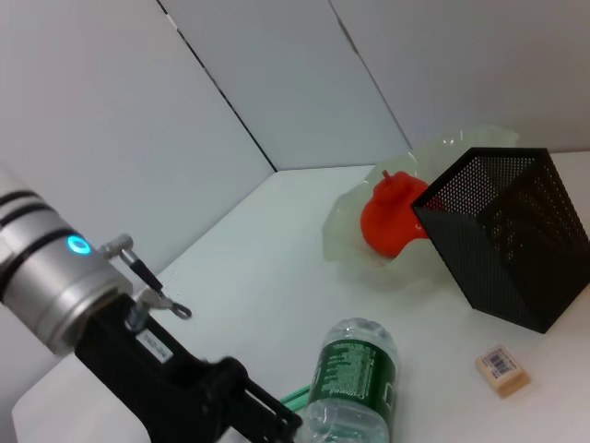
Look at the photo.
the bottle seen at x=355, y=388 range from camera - 15.1 in
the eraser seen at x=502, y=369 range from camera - 14.8 in
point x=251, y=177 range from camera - 42.1 in
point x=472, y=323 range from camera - 17.5 in
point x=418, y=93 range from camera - 25.9 in
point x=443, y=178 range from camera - 16.7 in
